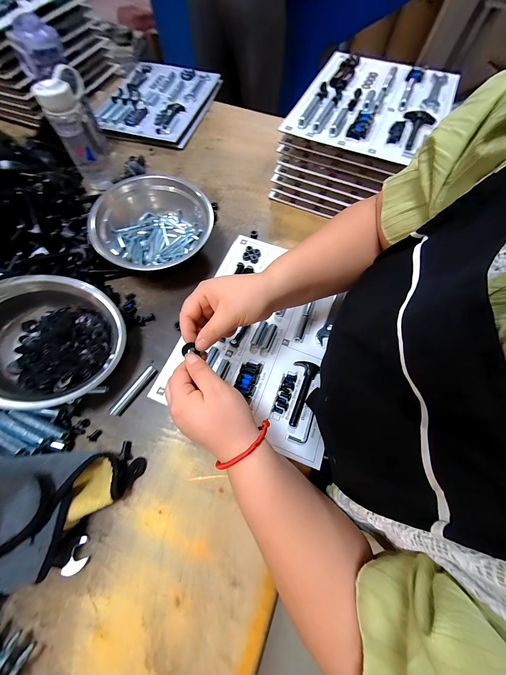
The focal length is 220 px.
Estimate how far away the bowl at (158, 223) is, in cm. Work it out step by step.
Edge pixels: (87, 222), (214, 222)
Physical span ≈ 24.4 cm
Span in pixels = 214 - 87 = 127 px
Distance from the camera = focal length · physical span / span in pixels = 220 · 24.4 / 127 = 42.3 cm
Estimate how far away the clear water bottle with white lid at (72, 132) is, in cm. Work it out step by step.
Edge pixels: (52, 74), (110, 185)
Physical span ≈ 27.7 cm
Span in pixels = √((110 - 52)² + (185 - 74)²) = 125 px
Distance from the camera = focal length · physical span / span in pixels = 220 · 27.7 / 125 = 48.8 cm
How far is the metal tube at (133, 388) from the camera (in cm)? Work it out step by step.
Edge pixels: (154, 367), (112, 416)
Physical span ≈ 10.4 cm
Span in pixels = √((154 - 112)² + (416 - 367)²) = 65 px
Distance from the camera = focal length · physical span / span in pixels = 220 · 10.4 / 65 = 35.2 cm
